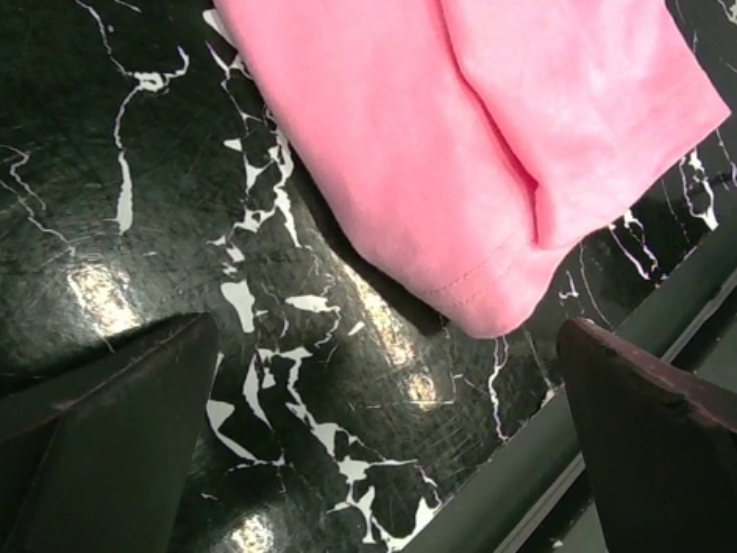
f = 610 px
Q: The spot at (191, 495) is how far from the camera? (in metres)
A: about 0.151 metres
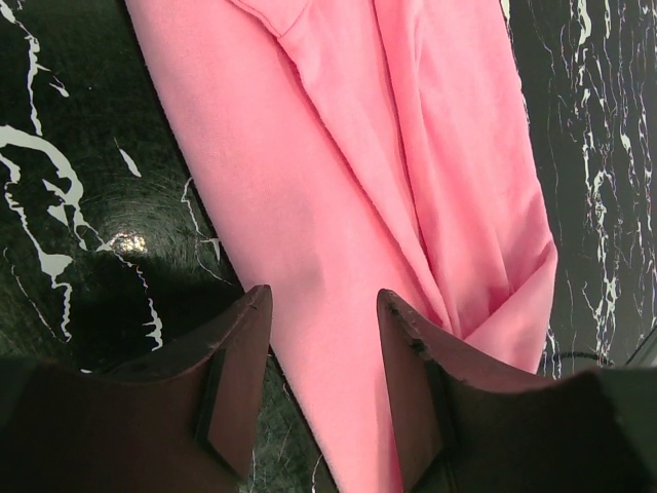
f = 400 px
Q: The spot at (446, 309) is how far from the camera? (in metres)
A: about 0.215 metres
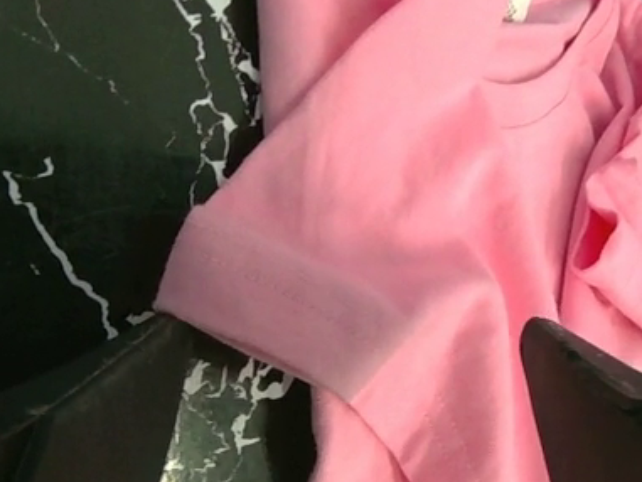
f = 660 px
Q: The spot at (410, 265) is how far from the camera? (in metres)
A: about 0.190 metres
